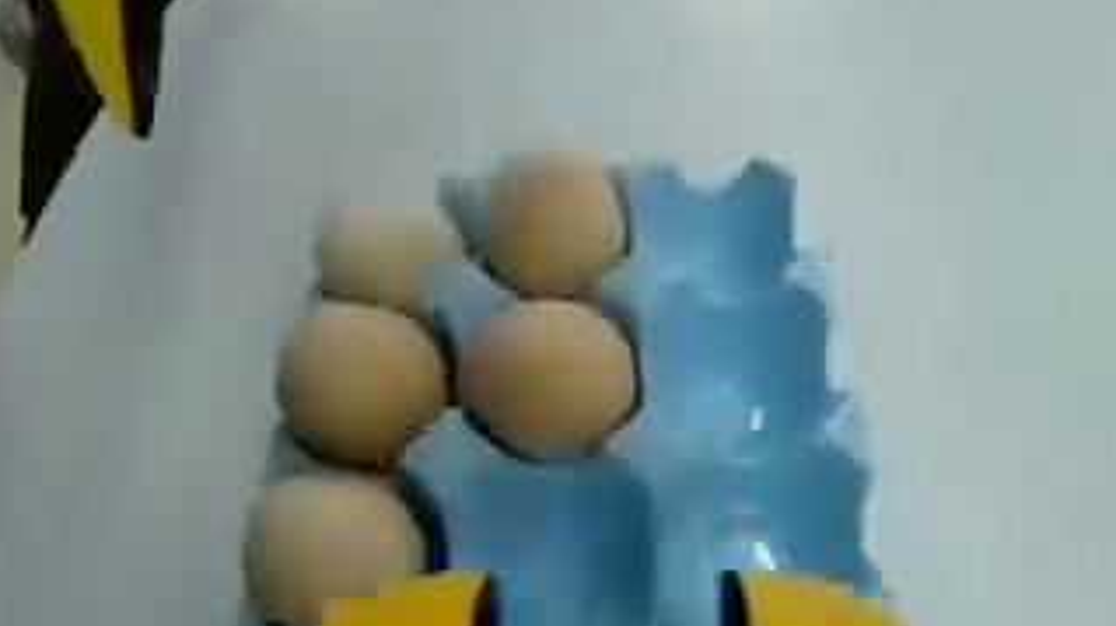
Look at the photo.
If I want a cropped picture showing the brown egg near (551, 361) without the tan egg near (358, 372), should I cut from the left or right side?
Answer: left
If objects are stored in an array ordered by image column, with index 0 at the left, which gets the last index: the tan egg near (358, 372) or the brown egg near (551, 361)?
Answer: the brown egg
